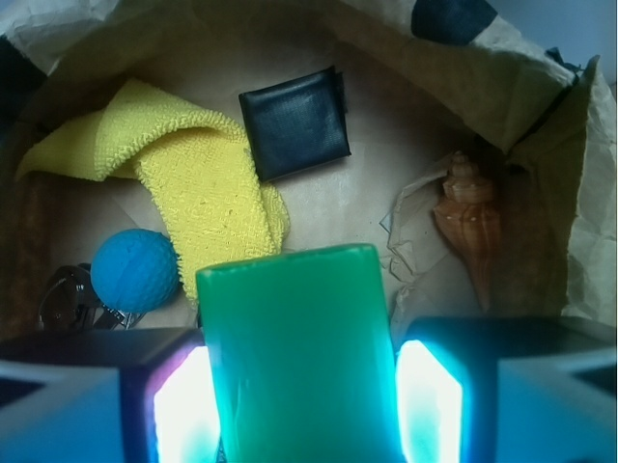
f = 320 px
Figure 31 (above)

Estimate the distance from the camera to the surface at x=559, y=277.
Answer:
7.7 centimetres
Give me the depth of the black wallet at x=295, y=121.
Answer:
14.7 centimetres
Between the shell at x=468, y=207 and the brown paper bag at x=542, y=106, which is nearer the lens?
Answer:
the brown paper bag
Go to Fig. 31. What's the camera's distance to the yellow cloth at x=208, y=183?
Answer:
14.7 centimetres
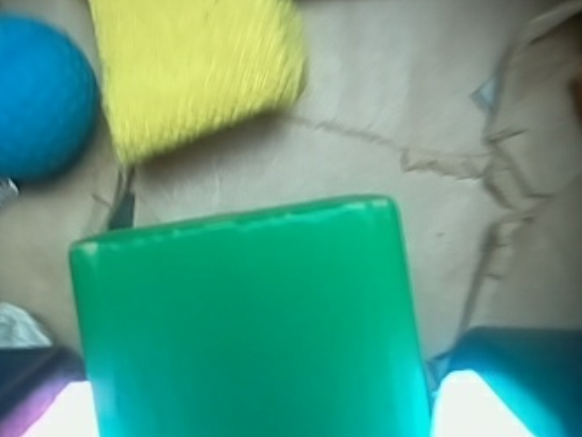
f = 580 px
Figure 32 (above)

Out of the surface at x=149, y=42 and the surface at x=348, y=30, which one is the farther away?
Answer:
the surface at x=348, y=30
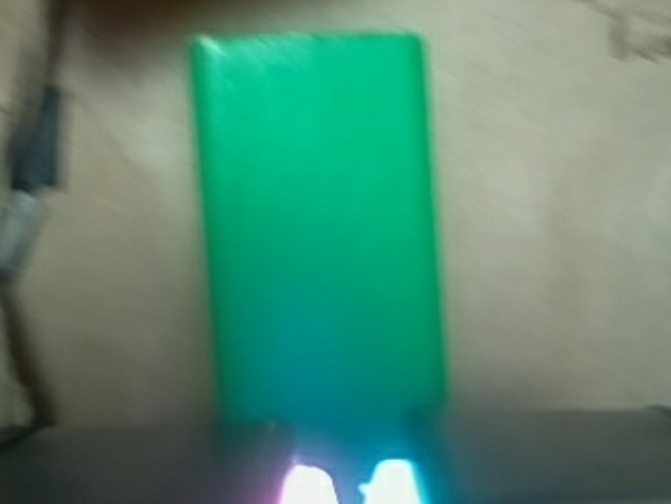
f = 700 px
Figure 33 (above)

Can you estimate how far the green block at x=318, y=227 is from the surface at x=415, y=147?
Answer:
1.5 centimetres
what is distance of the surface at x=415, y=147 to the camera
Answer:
8.3 centimetres
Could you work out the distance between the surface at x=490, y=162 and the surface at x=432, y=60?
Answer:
1.6 centimetres
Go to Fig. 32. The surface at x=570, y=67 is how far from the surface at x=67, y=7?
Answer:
14.8 centimetres
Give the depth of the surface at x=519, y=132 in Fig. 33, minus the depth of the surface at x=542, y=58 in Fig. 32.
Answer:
-7.1 centimetres
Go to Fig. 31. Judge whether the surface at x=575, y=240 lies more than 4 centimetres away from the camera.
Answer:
yep
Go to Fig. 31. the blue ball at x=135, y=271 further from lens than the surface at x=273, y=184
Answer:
nope
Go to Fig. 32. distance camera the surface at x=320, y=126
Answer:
16.8 centimetres
